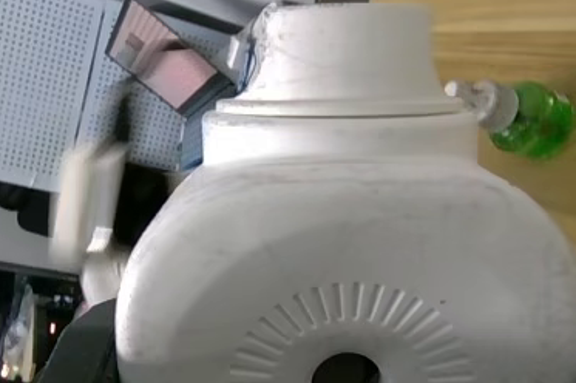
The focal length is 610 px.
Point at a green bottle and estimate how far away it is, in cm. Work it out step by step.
Pixel: (538, 133)
Opposite edges: (520, 154), (551, 90)
Apparent size = √((551 − 520)² + (154 − 90)²) = 71 px
Physical size ≈ 4.0 cm
Distance from the camera = focal length × physical size / apparent size = 610 × 4.0 / 71 = 34.4 cm
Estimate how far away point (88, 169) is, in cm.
22.3
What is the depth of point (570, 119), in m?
0.36
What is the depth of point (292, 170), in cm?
7.1
